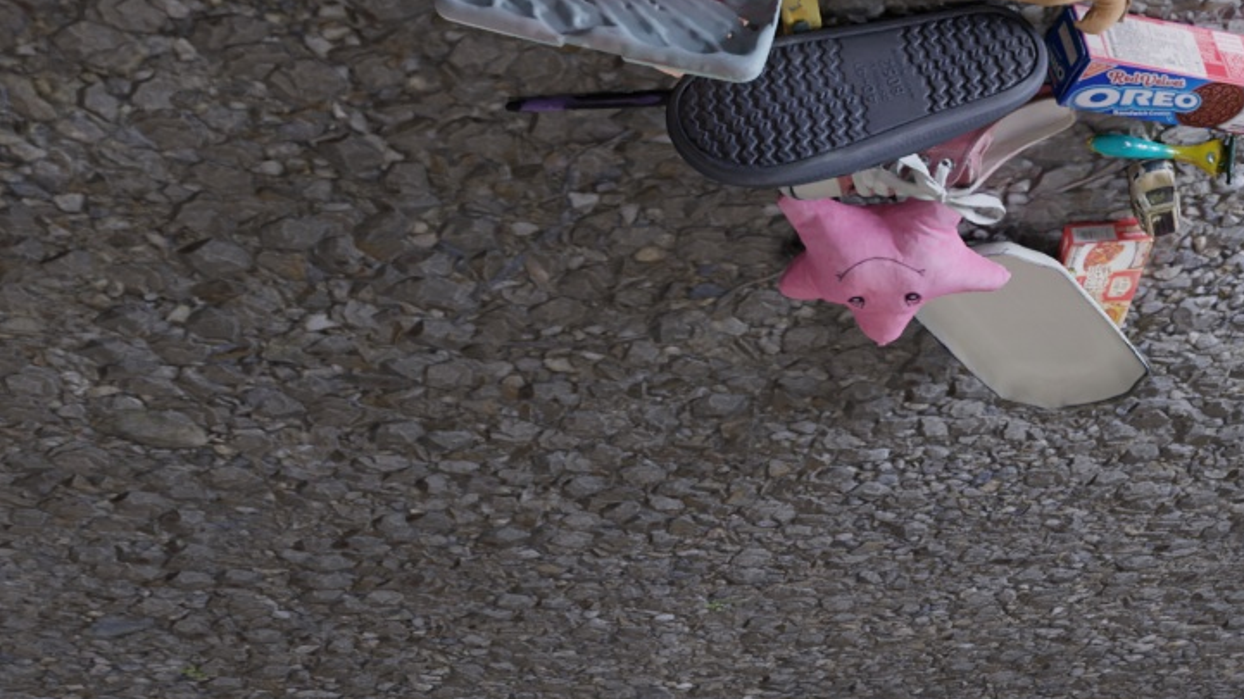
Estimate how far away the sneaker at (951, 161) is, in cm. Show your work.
Opposite edges: (783, 197), (1055, 100)
Actual span across the view ≈ 21.6 cm
Apparent span = √((1055 - 783)² + (197 - 100)²) = 289 px
Focal length ≈ 1580 px
Depth = focal length × actual span / apparent span = 1580 × 21.6 / 289 = 118.1 cm
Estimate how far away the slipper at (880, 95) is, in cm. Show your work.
Opposite edges: (668, 133), (1046, 59)
Actual span across the view ≈ 26.9 cm
Apparent span = √((1046 - 668)² + (133 - 59)²) = 385 px
Depth = focal length × actual span / apparent span = 1580 × 26.9 / 385 = 110.4 cm
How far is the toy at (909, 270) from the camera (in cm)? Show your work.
Opposite edges: (784, 270), (1010, 275)
Actual span across the view ≈ 18.6 cm
Apparent span = √((1010 - 784)² + (275 - 270)²) = 226 px
Depth = focal length × actual span / apparent span = 1580 × 18.6 / 226 = 130.0 cm
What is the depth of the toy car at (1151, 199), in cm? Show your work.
Opposite edges: (1150, 160), (1158, 239)
Actual span across the view ≈ 6.6 cm
Apparent span = √((1158 - 1150)² + (239 - 160)²) = 79 px
Depth = focal length × actual span / apparent span = 1580 × 6.6 / 79 = 132.0 cm
